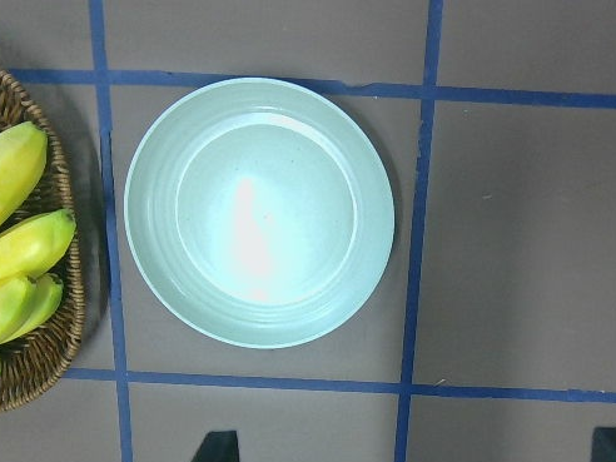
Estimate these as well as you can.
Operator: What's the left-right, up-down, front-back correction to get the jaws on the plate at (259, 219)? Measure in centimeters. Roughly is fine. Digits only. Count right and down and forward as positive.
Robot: [-10, -4, 30]
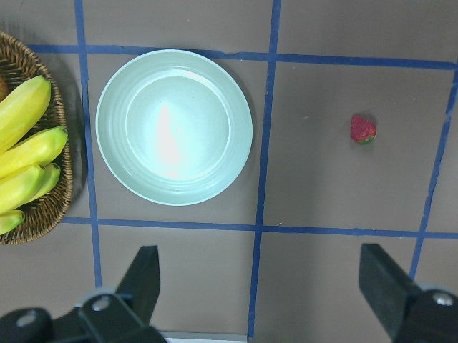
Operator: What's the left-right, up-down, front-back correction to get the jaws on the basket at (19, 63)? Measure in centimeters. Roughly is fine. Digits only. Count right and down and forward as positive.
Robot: [-28, -12, 27]
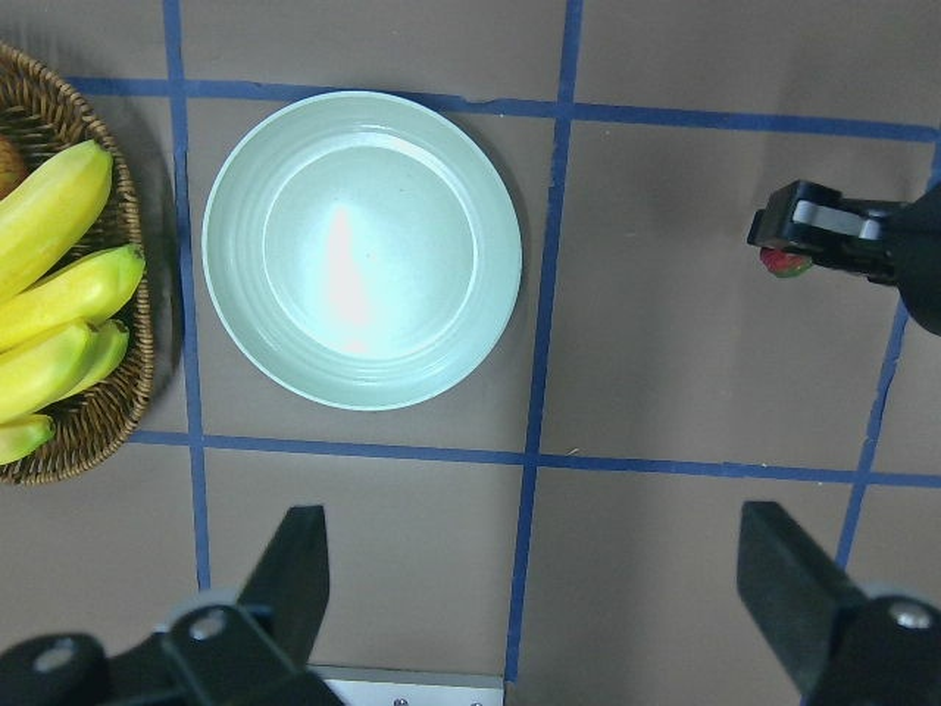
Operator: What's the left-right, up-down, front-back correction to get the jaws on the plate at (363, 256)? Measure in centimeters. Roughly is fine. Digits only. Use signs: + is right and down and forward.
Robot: [-9, -4, 30]
